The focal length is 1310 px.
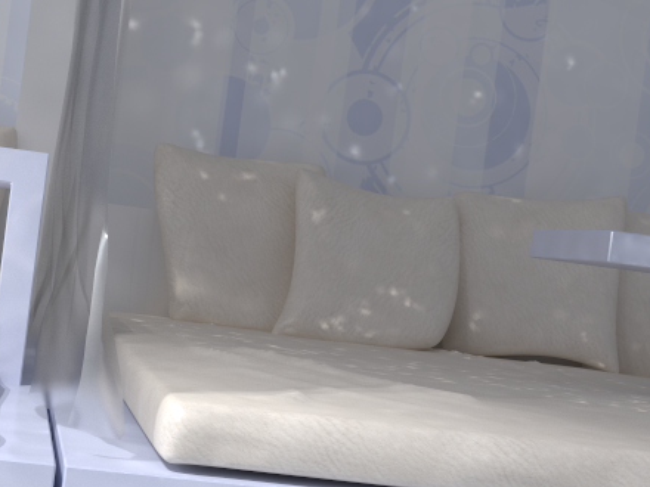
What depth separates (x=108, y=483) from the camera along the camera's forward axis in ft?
5.61

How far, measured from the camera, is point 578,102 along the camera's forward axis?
4.24m

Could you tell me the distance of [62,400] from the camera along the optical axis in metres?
1.99

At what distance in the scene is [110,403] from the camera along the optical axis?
69.9 inches

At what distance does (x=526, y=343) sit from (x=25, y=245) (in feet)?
5.80

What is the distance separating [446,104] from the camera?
4.14 meters

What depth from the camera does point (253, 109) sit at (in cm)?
400

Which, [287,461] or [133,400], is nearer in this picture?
[287,461]

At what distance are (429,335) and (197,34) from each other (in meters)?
1.16

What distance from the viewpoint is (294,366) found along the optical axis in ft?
7.84

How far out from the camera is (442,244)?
12.4 feet

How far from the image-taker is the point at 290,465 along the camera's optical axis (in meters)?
1.78

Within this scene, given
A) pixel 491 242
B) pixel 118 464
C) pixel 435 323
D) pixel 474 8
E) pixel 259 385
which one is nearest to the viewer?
pixel 118 464

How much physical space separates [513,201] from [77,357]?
2.23 meters

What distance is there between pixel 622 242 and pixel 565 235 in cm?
23

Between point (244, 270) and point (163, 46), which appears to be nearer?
point (244, 270)

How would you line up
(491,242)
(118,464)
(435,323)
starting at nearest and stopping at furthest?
(118,464) → (435,323) → (491,242)

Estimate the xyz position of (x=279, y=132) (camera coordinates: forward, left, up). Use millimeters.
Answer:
(4022, 140, 341)

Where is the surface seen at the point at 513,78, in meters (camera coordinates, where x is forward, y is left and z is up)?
(4.19, -0.58, 0.51)

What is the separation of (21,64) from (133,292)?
77 centimetres

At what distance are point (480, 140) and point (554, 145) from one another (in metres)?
0.24

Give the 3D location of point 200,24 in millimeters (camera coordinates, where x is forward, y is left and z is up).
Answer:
(3962, 379, 664)

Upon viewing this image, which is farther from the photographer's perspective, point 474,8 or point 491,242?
point 474,8
